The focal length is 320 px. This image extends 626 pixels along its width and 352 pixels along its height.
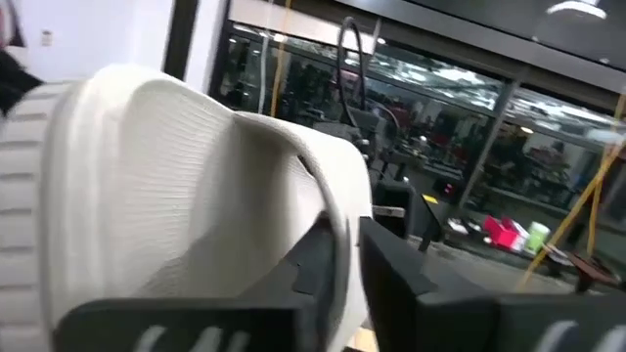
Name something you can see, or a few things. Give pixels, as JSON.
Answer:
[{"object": "wide grey strap", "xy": [186, 196]}]

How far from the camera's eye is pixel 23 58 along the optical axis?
2357 mm

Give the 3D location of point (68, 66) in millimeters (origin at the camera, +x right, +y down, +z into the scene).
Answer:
(-2128, -941, 2681)

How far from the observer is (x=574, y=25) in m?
3.287

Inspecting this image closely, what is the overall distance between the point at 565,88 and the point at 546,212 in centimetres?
150.0

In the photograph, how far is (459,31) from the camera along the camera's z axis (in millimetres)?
3402

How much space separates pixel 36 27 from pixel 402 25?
3.337m

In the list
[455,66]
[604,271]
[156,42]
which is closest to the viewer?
[604,271]

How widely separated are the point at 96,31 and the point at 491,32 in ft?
12.630

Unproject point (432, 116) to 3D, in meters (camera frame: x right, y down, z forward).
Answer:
(1.395, -0.743, 3.893)

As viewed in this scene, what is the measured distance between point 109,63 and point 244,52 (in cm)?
137.0

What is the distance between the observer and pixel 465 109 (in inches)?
149.83

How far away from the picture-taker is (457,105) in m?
3.806

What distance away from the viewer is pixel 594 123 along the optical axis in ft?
11.895

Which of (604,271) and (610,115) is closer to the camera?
(604,271)

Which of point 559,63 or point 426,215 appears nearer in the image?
point 426,215

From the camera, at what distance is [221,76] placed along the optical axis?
3.695 metres

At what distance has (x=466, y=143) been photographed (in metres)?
3.901
